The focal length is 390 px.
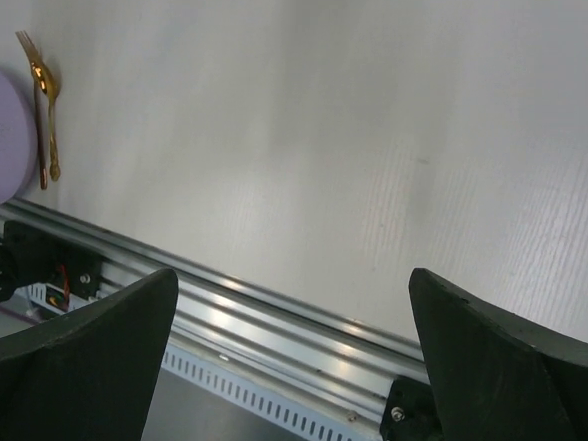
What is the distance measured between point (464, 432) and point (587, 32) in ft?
1.087

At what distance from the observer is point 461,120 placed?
0.337 m

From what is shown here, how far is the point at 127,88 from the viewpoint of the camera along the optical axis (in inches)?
19.11

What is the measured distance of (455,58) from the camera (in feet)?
1.091

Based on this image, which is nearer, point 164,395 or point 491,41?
point 491,41

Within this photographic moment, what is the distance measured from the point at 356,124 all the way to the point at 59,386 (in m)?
0.340

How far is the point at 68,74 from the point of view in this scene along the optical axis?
0.524 m

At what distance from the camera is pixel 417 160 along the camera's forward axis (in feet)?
1.169

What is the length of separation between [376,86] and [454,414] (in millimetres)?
314

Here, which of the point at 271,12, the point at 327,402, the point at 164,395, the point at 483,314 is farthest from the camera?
the point at 164,395

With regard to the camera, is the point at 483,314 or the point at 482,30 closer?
the point at 483,314

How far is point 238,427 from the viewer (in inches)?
18.97

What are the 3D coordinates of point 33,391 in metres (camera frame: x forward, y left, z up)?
(0.069, 0.046, -0.030)

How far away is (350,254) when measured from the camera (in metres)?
0.397

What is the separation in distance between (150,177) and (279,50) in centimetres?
22.3

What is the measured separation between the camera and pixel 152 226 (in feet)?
1.643

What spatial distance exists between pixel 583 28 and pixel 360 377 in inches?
14.48

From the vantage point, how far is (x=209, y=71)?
43.3cm

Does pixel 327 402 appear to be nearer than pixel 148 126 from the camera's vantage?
Yes

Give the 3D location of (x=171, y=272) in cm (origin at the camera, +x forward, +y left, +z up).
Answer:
(14.5, 4.5, -1.9)

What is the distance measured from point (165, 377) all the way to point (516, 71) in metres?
0.526

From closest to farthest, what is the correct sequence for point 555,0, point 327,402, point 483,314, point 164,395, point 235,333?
point 483,314 → point 555,0 → point 327,402 → point 235,333 → point 164,395

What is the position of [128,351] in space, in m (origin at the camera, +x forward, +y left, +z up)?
(0.107, 0.045, -0.036)
